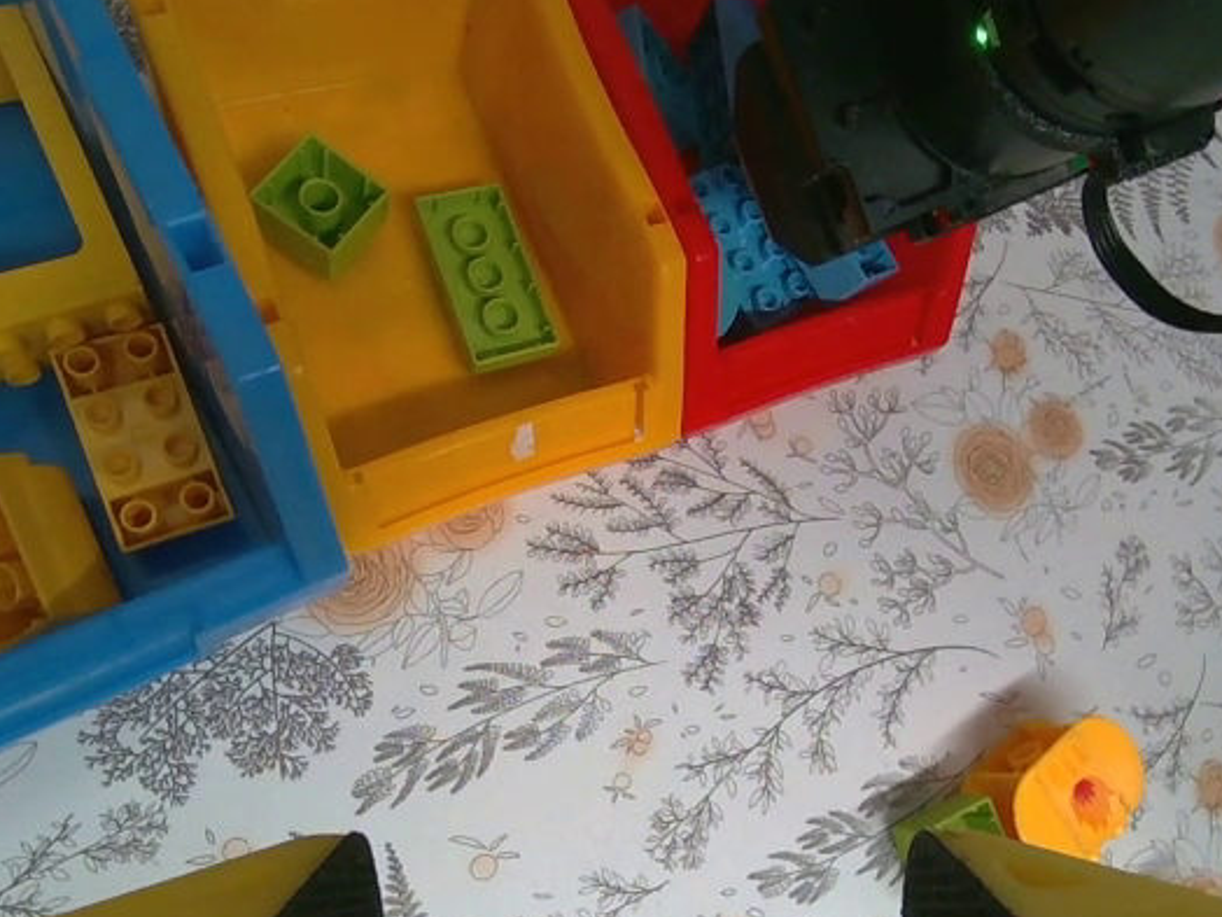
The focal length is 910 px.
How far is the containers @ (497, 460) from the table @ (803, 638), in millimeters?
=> 135 mm.
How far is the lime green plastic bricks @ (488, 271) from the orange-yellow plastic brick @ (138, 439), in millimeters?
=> 128 mm.
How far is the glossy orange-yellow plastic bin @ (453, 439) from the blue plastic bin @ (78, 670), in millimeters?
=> 113 mm.
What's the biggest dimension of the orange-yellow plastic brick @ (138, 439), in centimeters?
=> 7 cm.
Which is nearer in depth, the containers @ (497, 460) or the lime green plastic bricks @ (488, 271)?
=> The containers.
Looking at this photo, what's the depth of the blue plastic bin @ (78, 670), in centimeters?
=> 22 cm.
